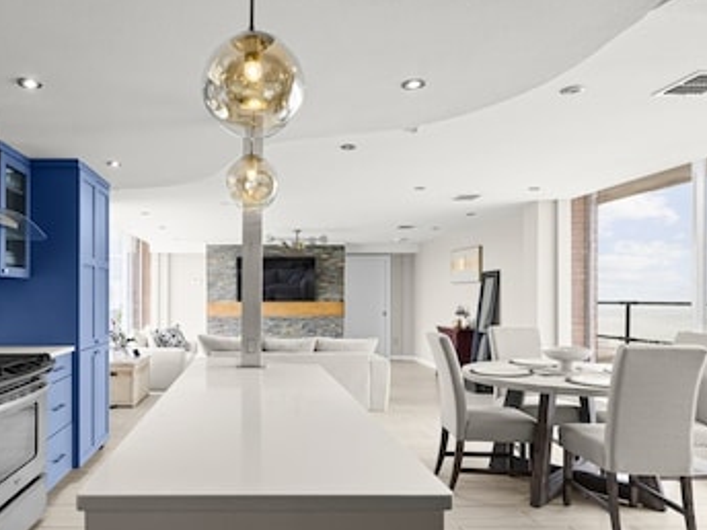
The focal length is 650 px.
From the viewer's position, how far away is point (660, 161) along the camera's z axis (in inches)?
234

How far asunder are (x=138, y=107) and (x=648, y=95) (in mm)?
2826

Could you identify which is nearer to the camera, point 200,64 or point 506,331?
point 200,64

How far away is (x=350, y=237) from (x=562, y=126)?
7214mm

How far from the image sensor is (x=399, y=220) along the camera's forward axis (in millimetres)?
9456

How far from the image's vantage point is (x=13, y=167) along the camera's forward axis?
3.91 meters

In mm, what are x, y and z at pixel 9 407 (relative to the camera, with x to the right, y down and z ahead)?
(-1641, 681, 2848)

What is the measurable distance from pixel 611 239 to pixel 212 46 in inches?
238

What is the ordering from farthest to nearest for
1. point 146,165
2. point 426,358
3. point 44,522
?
point 426,358
point 146,165
point 44,522

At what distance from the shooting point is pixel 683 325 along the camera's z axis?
6317 mm

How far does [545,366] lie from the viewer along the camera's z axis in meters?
4.66

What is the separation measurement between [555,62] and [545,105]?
1.32 meters

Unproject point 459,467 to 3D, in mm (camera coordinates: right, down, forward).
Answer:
(638, 1263, 4098)

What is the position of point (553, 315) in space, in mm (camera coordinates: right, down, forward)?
(2256, 603, 7905)

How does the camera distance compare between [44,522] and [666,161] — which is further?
[666,161]

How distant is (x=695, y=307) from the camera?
612 cm

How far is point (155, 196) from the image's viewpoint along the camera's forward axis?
7063mm

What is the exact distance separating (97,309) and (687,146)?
4632 millimetres

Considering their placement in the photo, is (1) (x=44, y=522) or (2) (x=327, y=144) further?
(2) (x=327, y=144)

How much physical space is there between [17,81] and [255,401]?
6.22 ft

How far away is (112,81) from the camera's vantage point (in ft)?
9.29

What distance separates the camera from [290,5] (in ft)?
7.18

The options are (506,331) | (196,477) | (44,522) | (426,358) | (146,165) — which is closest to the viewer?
(196,477)
